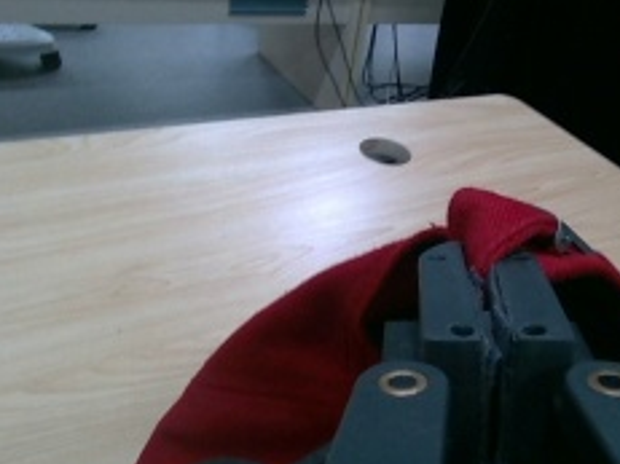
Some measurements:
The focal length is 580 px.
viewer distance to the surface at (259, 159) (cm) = 50.4
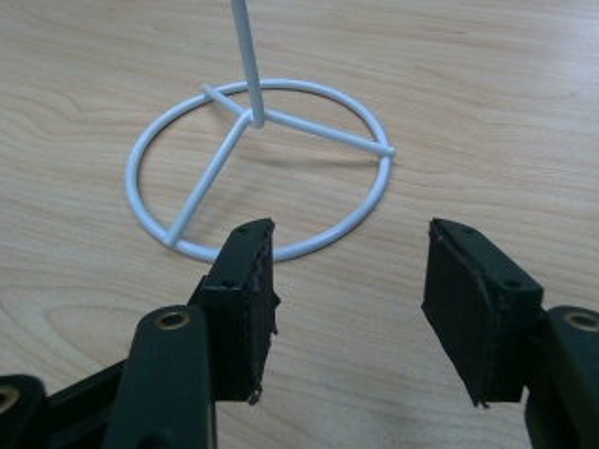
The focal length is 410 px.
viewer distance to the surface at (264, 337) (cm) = 8.6
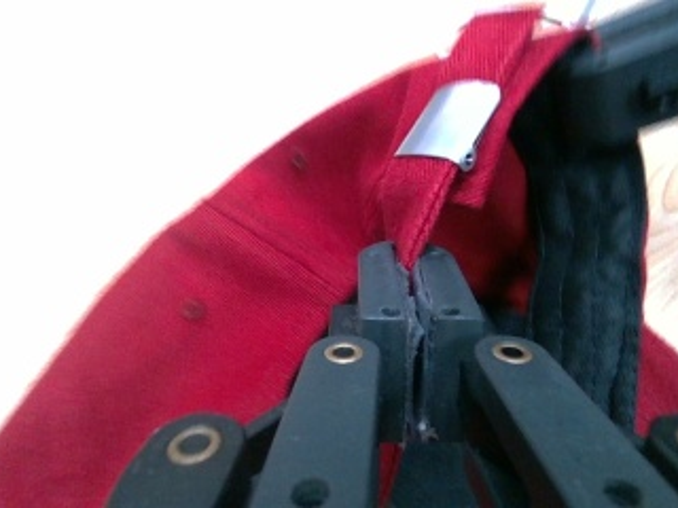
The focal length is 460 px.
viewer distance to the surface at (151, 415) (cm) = 12.5
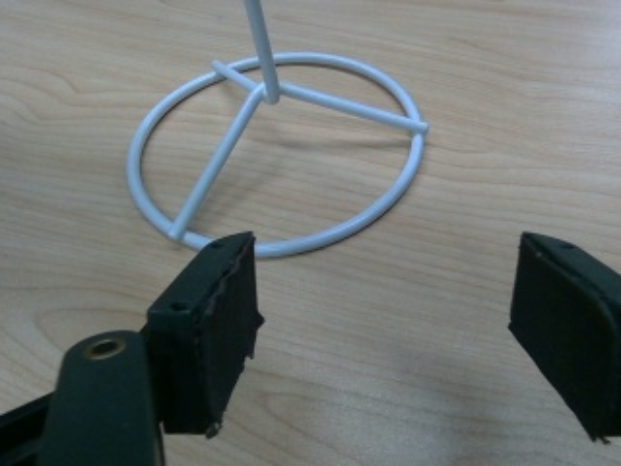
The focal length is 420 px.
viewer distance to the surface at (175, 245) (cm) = 17.0
